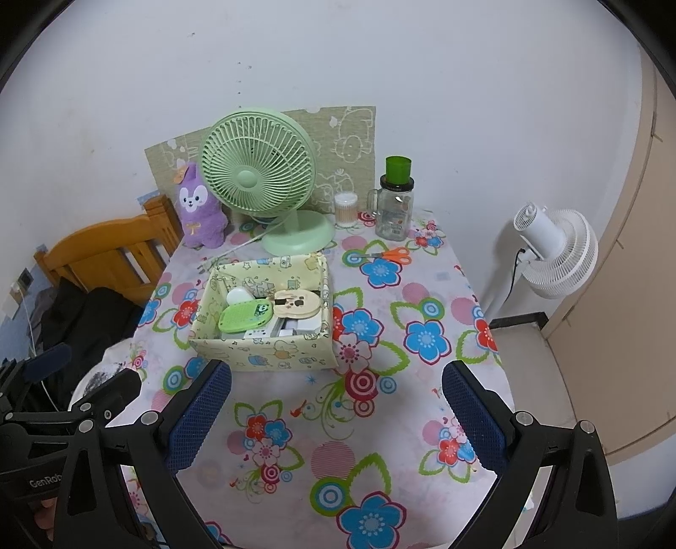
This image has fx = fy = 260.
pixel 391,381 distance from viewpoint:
36.2 centimetres
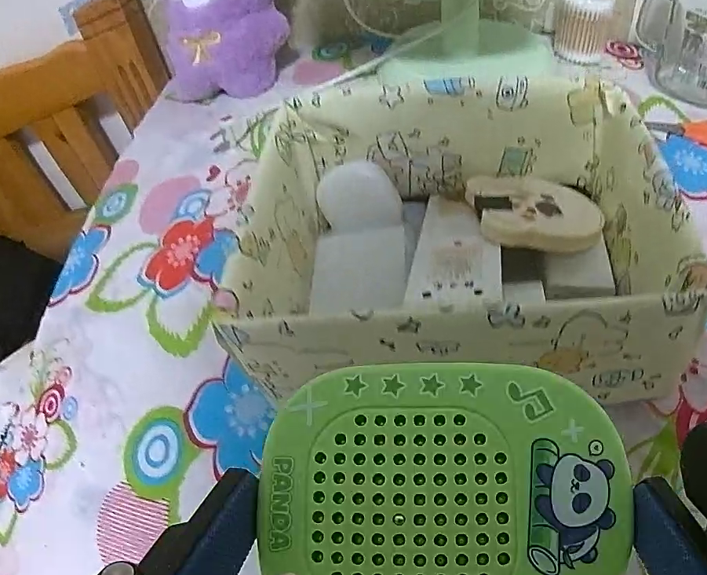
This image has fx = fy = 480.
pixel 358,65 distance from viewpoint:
46.9 centimetres
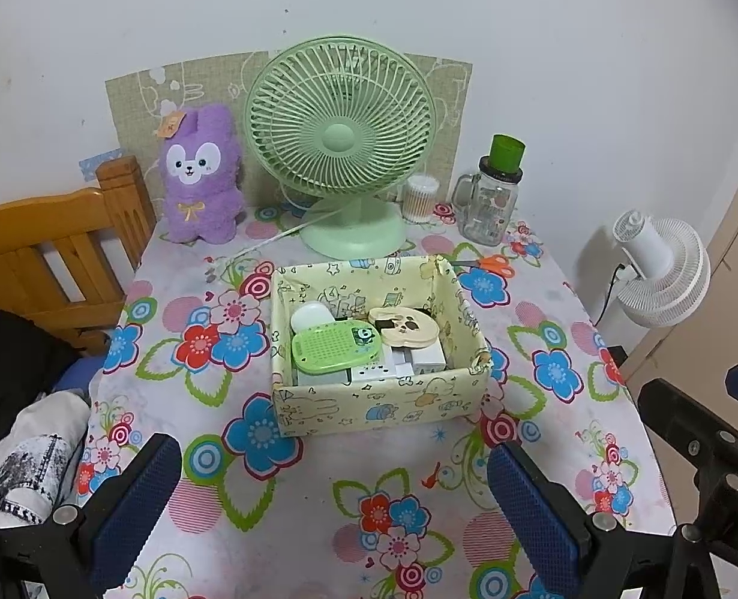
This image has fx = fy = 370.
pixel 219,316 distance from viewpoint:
45.5 centimetres
